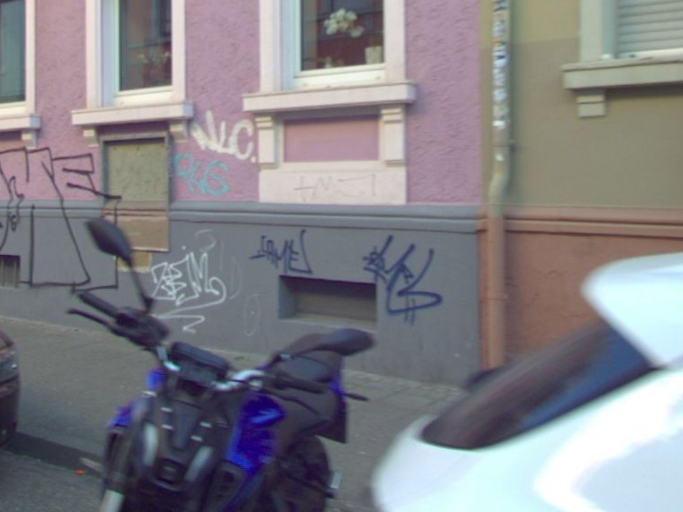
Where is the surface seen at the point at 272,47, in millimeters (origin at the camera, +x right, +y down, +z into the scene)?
(-537, -1574, 6885)

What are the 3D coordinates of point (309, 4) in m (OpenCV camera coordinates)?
(-0.26, -1.97, 7.18)

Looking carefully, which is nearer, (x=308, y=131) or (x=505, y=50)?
(x=505, y=50)

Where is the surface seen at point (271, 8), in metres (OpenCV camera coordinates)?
(-0.55, -1.87, 6.87)

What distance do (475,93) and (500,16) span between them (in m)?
0.51

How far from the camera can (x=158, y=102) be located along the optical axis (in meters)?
7.46

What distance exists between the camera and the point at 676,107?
212 inches

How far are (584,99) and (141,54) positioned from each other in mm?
4148

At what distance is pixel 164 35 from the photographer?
8.69 m

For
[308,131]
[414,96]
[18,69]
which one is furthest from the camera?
[18,69]

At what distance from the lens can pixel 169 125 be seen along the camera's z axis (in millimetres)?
7538

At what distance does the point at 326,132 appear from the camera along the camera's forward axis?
265 inches

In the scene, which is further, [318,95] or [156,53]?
[156,53]

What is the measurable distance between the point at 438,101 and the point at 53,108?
13.5 feet

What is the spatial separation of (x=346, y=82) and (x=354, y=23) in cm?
79

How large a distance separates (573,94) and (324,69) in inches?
78.6

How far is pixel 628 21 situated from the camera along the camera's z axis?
5.60 metres

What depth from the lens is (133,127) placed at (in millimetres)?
7840

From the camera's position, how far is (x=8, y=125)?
342 inches

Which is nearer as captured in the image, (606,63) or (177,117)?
(606,63)

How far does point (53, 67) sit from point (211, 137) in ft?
7.19

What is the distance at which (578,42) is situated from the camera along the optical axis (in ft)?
18.4

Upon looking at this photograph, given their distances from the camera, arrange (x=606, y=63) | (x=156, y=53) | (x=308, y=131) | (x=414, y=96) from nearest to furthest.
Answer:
(x=606, y=63) → (x=414, y=96) → (x=308, y=131) → (x=156, y=53)
